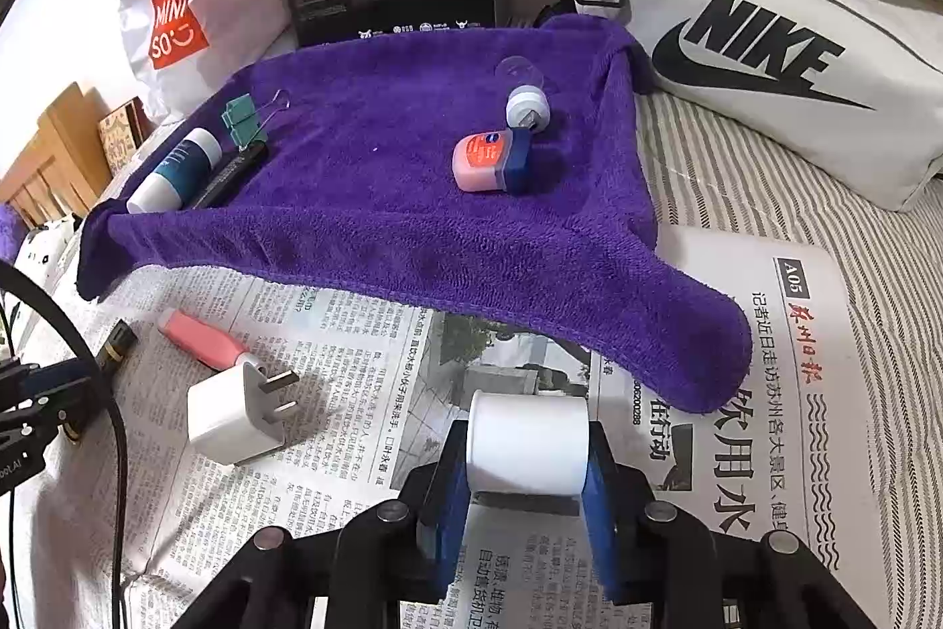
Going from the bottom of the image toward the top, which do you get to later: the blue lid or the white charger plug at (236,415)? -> The blue lid.
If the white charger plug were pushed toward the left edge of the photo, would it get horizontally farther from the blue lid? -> Yes.
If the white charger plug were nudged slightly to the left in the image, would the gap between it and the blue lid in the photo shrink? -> No.
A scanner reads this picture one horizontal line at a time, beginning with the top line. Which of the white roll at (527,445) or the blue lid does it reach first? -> The blue lid.
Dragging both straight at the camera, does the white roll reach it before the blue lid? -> Yes.
